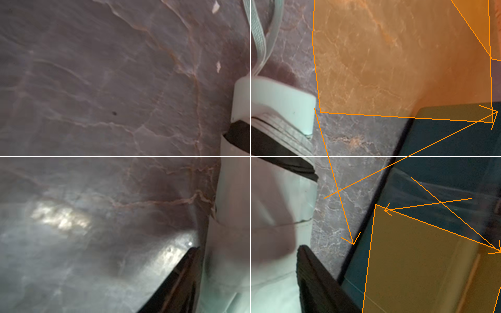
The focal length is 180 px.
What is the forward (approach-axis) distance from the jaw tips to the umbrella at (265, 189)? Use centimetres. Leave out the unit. 0.8
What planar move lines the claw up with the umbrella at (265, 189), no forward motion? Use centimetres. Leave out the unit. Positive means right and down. 0.8, -3.4
